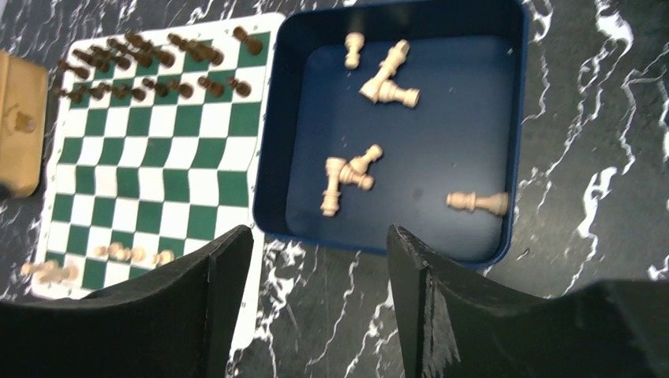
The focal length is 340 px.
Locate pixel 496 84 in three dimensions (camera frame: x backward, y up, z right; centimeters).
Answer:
(-26.9, 8.5, 12.8)

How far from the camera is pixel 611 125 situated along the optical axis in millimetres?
241

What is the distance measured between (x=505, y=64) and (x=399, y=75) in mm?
83

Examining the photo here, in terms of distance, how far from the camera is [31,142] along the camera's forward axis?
1.459ft

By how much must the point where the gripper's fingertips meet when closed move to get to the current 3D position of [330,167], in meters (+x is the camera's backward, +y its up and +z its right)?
(-0.143, 0.039, 0.004)

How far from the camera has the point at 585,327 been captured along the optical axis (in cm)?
3.9

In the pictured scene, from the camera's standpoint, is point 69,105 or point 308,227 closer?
point 308,227

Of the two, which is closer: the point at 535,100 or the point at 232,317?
the point at 232,317

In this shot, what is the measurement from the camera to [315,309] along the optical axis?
0.989 ft

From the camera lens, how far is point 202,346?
95mm

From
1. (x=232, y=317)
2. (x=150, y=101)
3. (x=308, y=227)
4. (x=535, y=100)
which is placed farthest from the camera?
(x=150, y=101)

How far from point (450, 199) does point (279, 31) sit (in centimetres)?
19.1

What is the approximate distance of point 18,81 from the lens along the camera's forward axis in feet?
1.432

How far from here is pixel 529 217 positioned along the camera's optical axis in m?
0.253

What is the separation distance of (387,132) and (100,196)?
1.149 feet

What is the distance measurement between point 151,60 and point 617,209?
477 millimetres

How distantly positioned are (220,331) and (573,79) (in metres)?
0.289

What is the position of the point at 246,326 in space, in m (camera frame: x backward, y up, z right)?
(-0.322, -0.127, -0.084)

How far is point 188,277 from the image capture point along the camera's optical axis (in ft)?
0.288

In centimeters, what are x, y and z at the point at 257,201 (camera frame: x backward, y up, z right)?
(-27.1, -0.8, -6.1)

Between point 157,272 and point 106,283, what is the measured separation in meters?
0.376

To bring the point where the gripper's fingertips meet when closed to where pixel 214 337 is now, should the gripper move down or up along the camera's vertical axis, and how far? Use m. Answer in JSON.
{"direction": "down", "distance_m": 0.027}

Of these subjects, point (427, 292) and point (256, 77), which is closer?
point (427, 292)

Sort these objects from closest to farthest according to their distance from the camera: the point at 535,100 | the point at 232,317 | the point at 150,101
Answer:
the point at 232,317 < the point at 535,100 < the point at 150,101

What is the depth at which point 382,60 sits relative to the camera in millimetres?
303

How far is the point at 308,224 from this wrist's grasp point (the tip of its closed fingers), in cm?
16.2

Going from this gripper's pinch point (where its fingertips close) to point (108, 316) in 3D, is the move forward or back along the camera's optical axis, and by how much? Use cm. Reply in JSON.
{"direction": "back", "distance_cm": 9.4}
